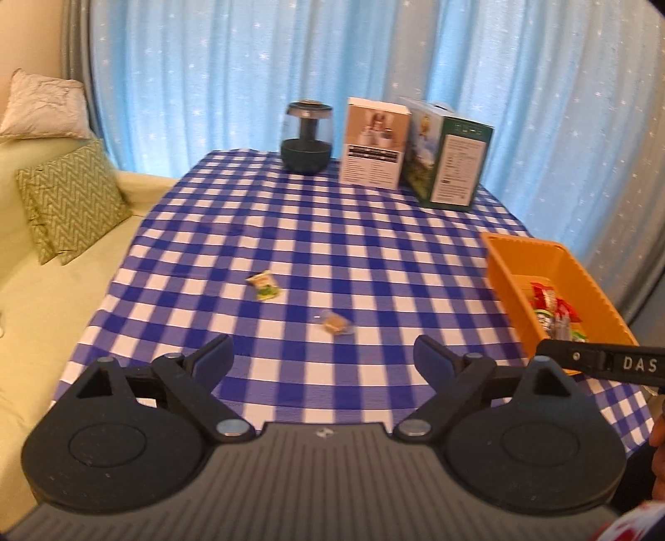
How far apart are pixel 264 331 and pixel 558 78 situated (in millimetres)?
1041

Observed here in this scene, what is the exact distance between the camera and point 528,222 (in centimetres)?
92.0

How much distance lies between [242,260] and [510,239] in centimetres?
42.9

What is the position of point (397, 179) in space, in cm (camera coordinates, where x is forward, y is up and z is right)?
(68.0, 19.1, 16.7)

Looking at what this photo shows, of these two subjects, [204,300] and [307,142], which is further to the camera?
[307,142]

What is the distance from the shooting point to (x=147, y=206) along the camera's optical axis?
3.573 ft

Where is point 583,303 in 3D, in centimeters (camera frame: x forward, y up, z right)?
(38.5, -6.9, 44.0)

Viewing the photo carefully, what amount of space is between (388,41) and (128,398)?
36.82 inches

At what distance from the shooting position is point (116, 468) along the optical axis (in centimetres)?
3.9

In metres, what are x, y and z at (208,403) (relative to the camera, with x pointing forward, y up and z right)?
(0.068, -0.034, -0.028)

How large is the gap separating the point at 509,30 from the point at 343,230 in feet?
2.516

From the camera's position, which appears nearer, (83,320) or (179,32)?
(83,320)

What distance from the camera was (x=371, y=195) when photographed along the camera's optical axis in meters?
0.651

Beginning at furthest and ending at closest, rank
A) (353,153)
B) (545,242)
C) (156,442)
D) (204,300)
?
(353,153)
(545,242)
(204,300)
(156,442)

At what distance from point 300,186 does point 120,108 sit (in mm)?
1055

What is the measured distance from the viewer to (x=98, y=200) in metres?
0.944

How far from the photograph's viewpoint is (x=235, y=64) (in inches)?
33.54

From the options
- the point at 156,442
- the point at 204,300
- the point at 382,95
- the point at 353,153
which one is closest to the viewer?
the point at 156,442

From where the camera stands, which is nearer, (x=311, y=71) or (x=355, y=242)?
(x=355, y=242)

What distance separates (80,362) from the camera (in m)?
0.260

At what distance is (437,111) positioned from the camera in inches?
21.91

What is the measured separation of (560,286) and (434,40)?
2.243 ft

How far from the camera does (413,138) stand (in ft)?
2.149
